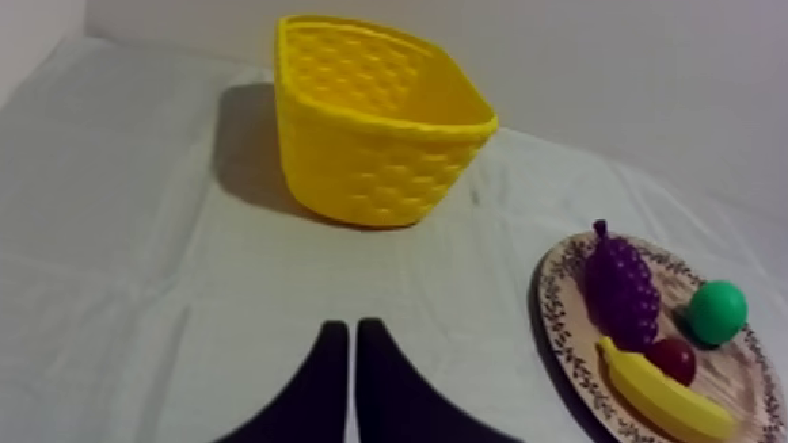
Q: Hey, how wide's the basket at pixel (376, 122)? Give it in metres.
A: Around 0.180 m across.
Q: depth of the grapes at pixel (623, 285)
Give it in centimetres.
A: Roughly 41.5 cm from the viewpoint.
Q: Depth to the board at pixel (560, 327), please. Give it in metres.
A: About 0.406 m.
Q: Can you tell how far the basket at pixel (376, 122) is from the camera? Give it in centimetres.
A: Roughly 37.5 cm from the viewpoint.
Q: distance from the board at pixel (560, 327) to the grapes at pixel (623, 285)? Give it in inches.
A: Somewhere around 2.9 in.
